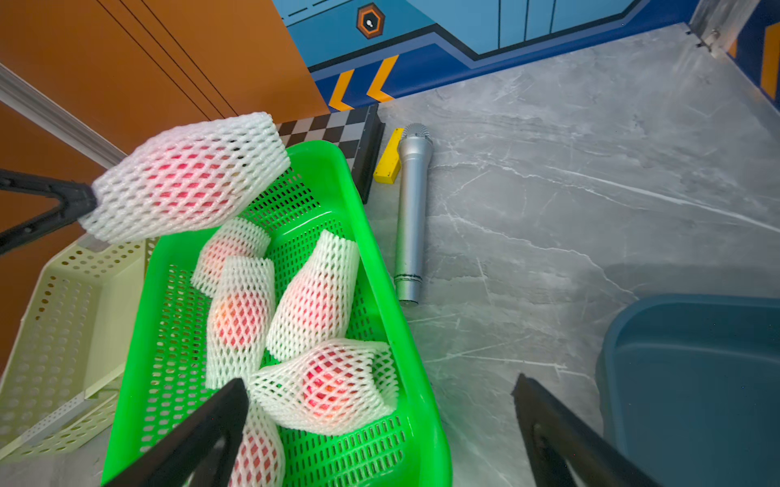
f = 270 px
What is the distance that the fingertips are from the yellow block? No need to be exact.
About 14 inches
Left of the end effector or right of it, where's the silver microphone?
Right
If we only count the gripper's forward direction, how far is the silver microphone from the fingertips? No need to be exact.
About 9 inches
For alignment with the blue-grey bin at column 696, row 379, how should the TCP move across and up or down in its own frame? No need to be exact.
9 inches to the right and 3 inches down
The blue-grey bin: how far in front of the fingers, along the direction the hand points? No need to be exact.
About 3 inches
